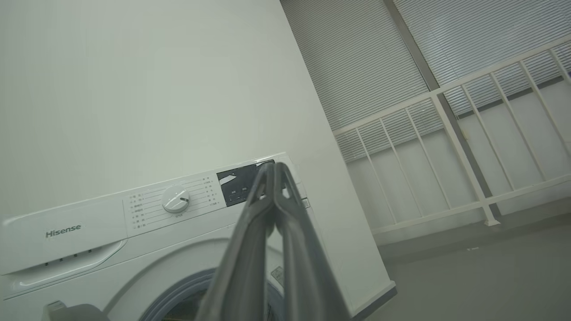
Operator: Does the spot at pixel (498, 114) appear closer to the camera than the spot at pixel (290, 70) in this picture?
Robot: No
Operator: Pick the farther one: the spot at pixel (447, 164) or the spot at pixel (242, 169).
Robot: The spot at pixel (447, 164)
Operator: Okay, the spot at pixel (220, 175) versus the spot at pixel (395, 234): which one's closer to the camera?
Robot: The spot at pixel (220, 175)
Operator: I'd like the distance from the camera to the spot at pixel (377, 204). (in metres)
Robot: 1.87 m
